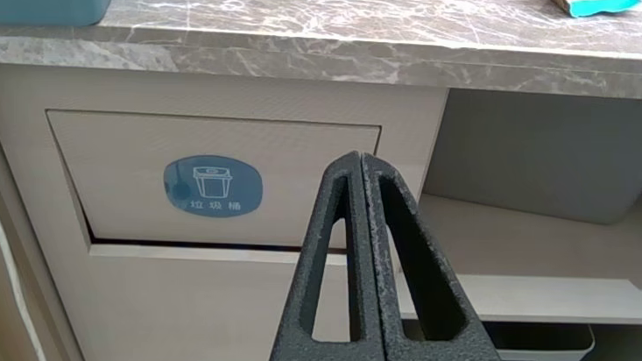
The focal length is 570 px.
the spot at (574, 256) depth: 85.7 centimetres.
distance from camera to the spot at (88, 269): 67.8 centimetres.
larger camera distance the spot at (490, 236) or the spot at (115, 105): The spot at (490, 236).
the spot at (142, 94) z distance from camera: 49.2 centimetres.
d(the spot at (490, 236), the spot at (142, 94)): 58.5 centimetres.
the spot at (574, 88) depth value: 46.1 centimetres.
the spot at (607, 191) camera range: 85.2 centimetres.
